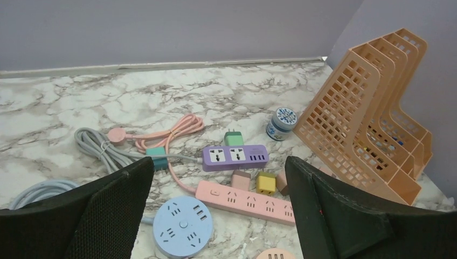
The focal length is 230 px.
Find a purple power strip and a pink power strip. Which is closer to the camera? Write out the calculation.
Purple power strip: pixel (226, 157), depth ~ 53.6 cm
Pink power strip: pixel (248, 203), depth ~ 48.5 cm
Compare the depths: 48.5 < 53.6
Closer: pink power strip
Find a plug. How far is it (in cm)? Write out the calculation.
Pixel: (232, 137)
Edge pixels: (224, 137), (242, 137)
Size in the image = 242 - 224 = 18 px
Actual size ~ 4.4 cm
Distance from the camera = focal length * actual size / size in the image = 230 * 4.4 / 18 = 56.2 cm
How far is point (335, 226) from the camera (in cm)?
8.4
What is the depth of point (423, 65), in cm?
71.6
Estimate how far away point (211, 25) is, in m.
0.698
